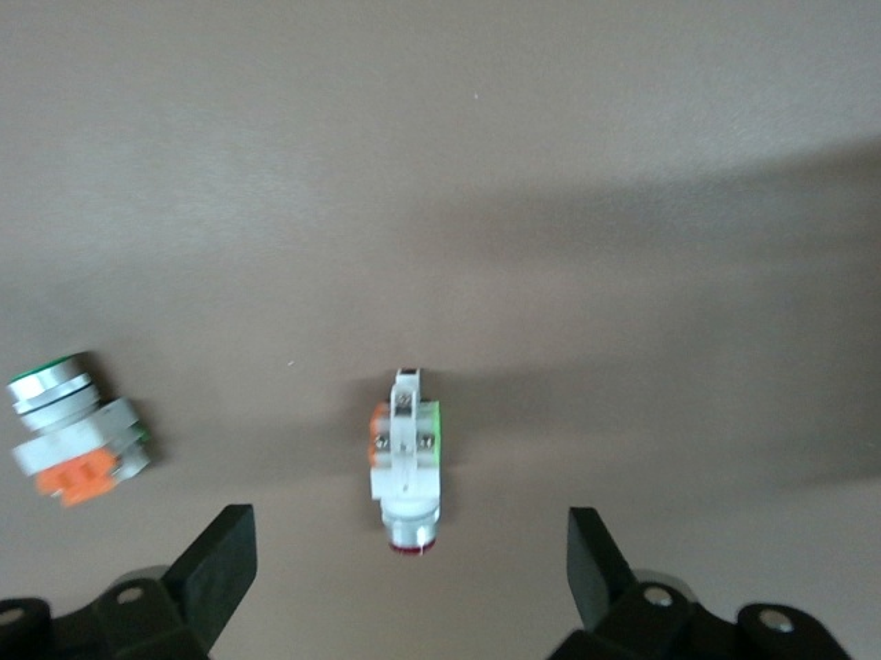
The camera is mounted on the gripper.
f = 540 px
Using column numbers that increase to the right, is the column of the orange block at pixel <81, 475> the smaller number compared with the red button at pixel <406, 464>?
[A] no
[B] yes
[B] yes
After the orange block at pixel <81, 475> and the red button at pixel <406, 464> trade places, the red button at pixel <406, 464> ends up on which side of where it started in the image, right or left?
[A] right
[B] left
[B] left
